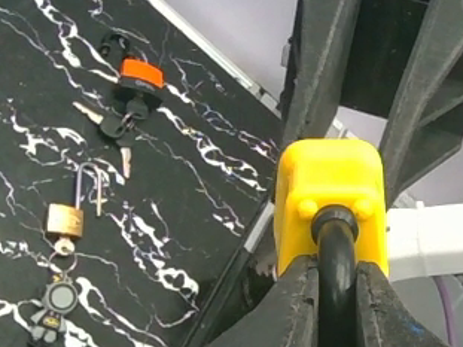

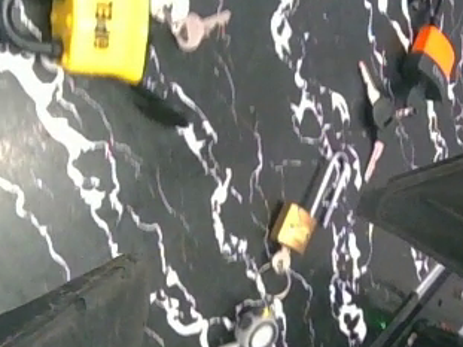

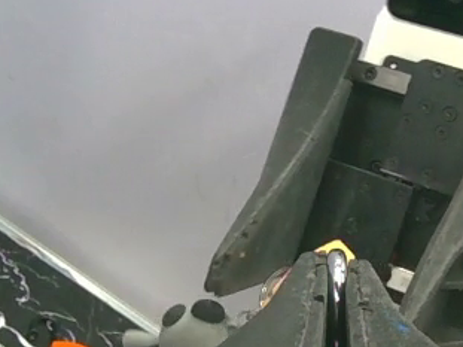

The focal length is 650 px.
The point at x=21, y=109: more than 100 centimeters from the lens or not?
no

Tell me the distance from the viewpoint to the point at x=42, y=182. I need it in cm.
85.3

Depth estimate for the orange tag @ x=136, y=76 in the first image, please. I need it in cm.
69.1

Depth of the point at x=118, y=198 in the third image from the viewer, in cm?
83.1

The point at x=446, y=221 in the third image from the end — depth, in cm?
52.4

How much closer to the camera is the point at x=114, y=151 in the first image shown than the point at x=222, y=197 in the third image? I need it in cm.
12.6

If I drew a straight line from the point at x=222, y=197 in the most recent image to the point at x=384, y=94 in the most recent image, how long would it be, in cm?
53.1

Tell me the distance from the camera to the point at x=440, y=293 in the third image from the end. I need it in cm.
82.3

